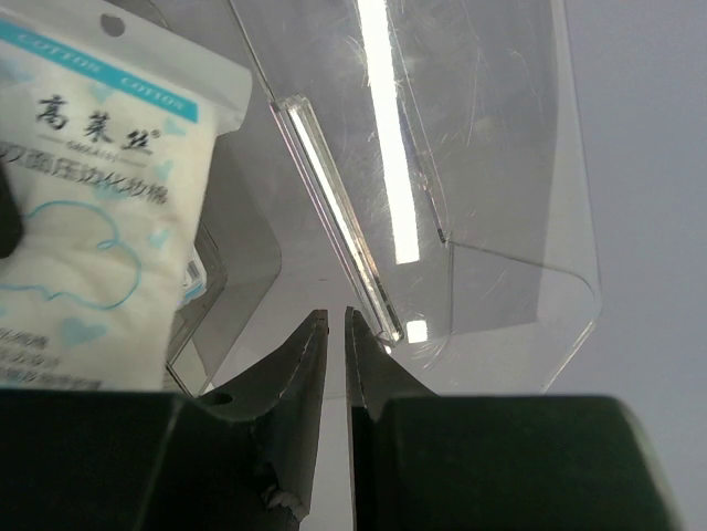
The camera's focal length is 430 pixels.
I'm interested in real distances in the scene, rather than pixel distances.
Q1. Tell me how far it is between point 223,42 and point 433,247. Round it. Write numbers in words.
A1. twenty-one centimetres

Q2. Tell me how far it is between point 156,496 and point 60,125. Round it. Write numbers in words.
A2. fifteen centimetres

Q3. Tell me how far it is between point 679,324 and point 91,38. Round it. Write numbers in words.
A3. forty-two centimetres

